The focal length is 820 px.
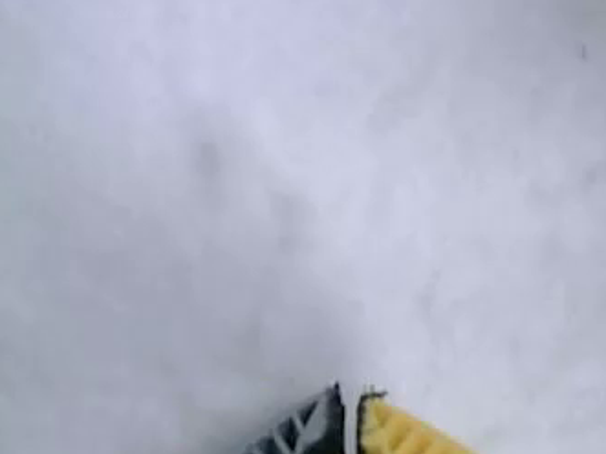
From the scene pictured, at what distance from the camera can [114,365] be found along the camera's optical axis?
0.143m

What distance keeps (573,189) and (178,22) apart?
68 mm

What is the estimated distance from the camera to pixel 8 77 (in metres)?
0.144

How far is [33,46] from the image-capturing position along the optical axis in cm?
14.3

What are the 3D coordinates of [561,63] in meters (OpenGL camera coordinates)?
(0.040, 0.025, -0.126)

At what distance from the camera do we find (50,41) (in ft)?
0.467

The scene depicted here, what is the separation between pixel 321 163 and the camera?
0.135 metres

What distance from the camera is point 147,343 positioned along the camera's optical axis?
0.142 m

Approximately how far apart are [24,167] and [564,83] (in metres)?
0.088

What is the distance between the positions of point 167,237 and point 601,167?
71 millimetres

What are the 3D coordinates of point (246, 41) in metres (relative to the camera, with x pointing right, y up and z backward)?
(-0.009, 0.029, -0.136)

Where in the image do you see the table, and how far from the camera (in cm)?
(97, 70), 14.1 cm

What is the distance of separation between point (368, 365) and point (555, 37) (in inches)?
2.35

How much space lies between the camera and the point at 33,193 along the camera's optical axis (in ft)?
0.473

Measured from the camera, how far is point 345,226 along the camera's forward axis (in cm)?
13.5
